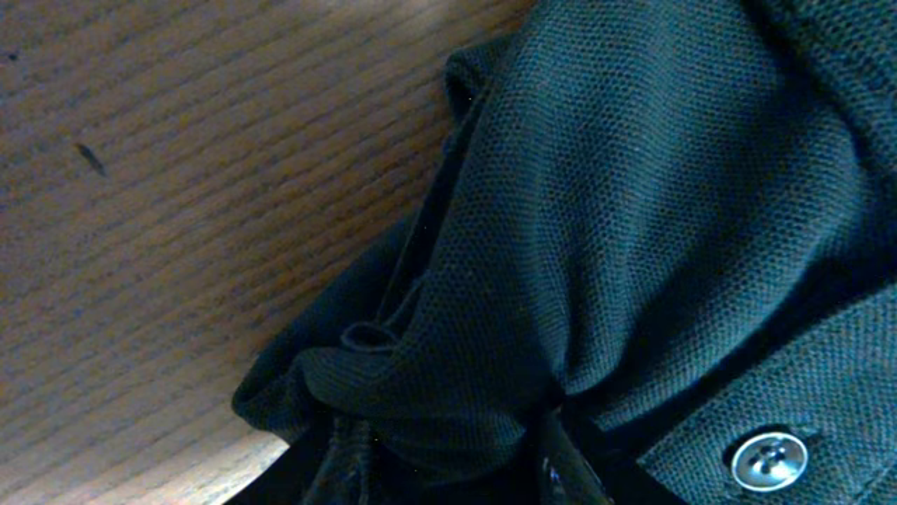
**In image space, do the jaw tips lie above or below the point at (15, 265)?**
below

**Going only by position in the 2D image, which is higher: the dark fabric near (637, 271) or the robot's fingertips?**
the dark fabric near (637, 271)

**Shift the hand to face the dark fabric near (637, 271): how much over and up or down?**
right 1.4 in, then up 1.2 in

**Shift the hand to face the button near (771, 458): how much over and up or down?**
right 2.6 in, then down 0.3 in

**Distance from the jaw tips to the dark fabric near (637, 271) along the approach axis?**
about 0.2 in

